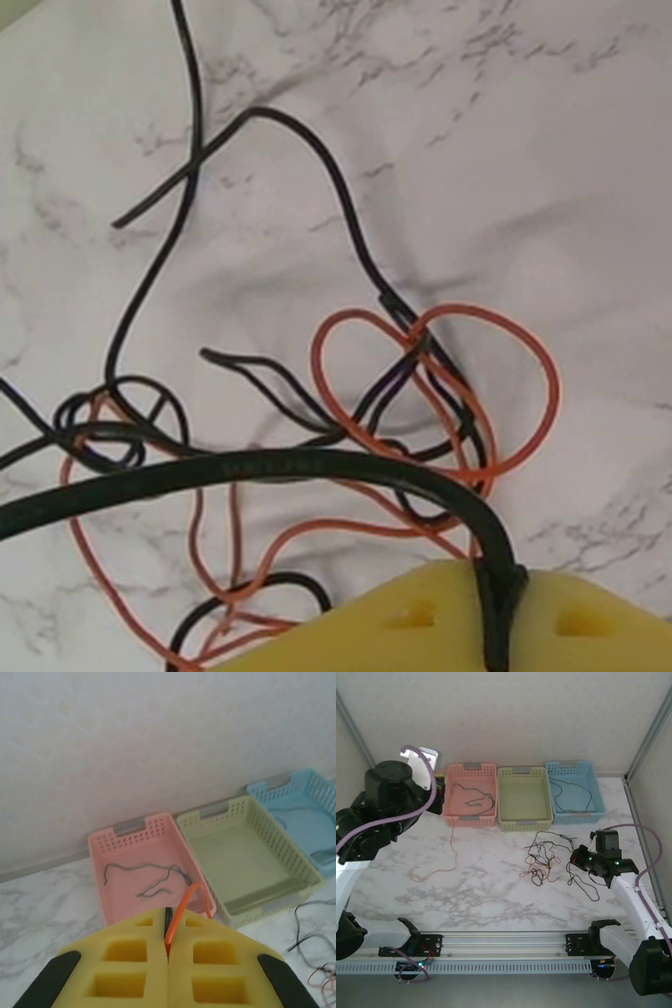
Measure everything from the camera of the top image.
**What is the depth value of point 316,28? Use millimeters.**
Roughly 242 millimeters from the viewpoint.

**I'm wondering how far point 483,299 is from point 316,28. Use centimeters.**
About 8.1 centimeters, straight-line.

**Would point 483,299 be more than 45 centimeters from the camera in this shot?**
No.

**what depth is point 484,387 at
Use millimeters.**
It's roughly 218 millimeters from the lens.

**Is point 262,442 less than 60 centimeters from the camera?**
Yes.

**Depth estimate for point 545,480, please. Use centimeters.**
Around 21.0 centimeters.

